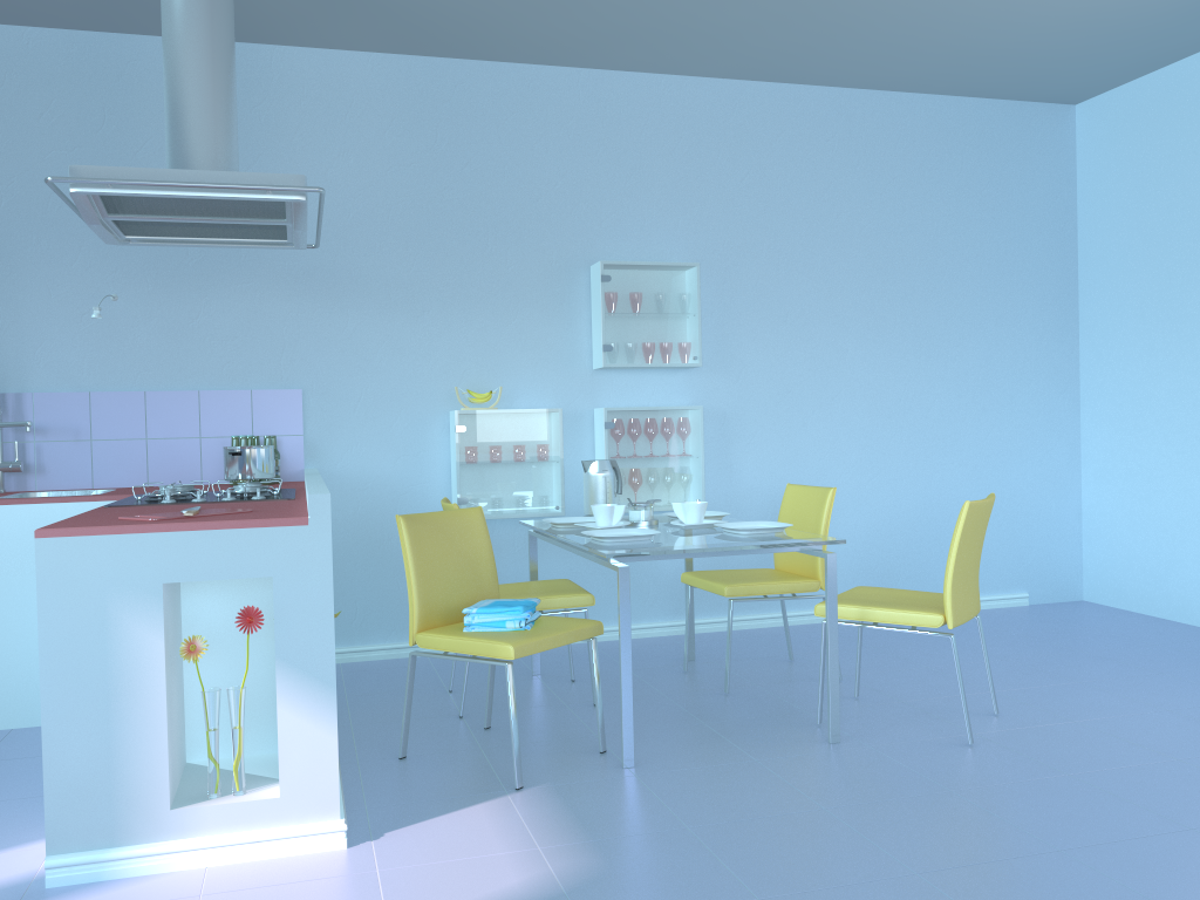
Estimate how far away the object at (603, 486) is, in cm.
393.2
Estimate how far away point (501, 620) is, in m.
2.962
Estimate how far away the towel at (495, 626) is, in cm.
297.1
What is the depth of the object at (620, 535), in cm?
319.9
